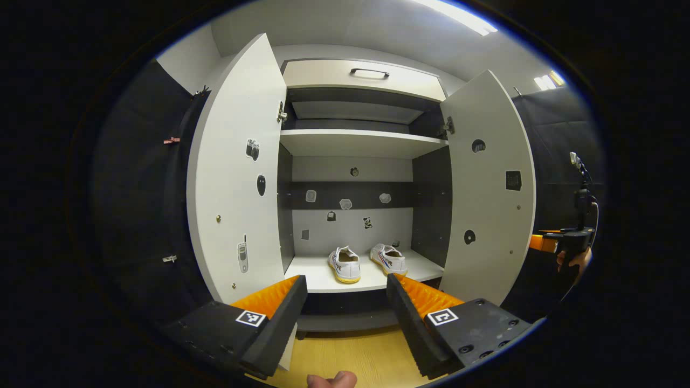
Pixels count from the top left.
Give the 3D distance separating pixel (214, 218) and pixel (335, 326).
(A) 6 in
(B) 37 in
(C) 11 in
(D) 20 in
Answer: (D) 20 in
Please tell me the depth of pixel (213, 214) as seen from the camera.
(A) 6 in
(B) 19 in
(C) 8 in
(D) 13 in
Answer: (A) 6 in
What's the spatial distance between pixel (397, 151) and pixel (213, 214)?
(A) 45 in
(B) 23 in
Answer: (B) 23 in
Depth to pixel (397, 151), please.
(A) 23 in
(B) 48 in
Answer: (A) 23 in
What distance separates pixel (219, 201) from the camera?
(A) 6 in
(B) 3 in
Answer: (A) 6 in
